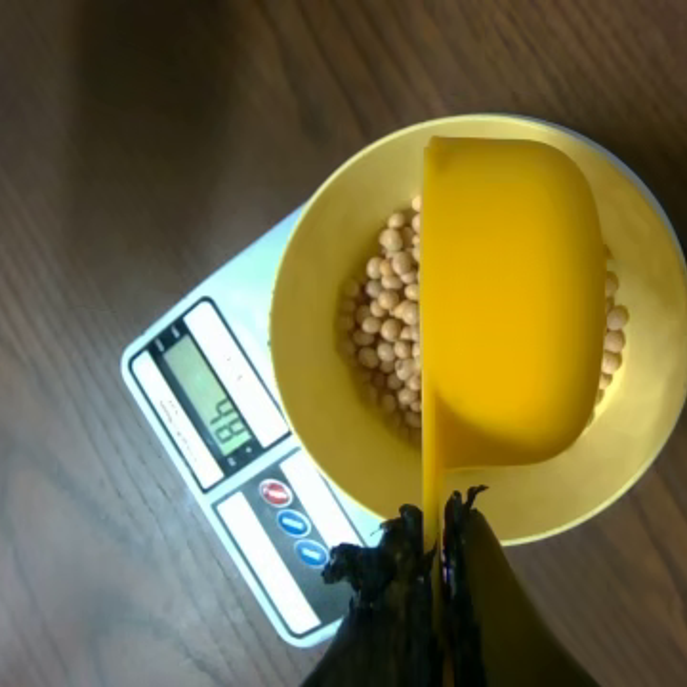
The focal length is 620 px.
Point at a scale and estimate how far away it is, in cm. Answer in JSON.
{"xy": [197, 363], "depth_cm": 26.0}
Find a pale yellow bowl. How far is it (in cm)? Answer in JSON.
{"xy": [544, 497], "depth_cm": 18.2}
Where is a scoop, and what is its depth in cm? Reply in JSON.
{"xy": [502, 323], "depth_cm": 9.6}
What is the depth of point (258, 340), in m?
0.250
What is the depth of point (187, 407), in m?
0.265
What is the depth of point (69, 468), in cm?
29.8
